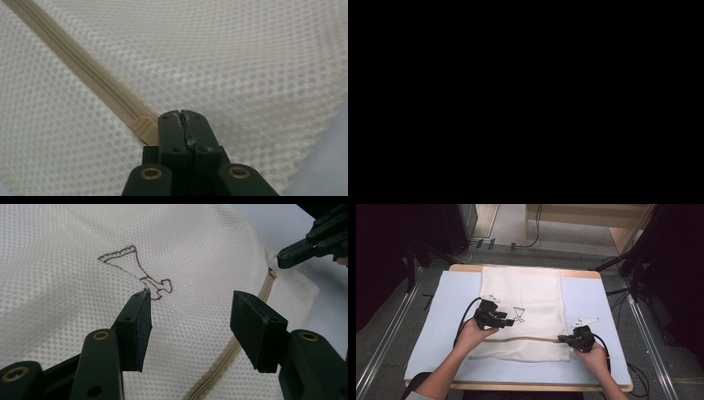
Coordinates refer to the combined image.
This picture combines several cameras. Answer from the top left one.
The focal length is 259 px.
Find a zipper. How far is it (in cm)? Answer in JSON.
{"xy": [74, 54], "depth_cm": 14.9}
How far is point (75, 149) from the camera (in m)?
0.123
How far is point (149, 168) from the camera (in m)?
0.073
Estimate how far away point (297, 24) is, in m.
0.141
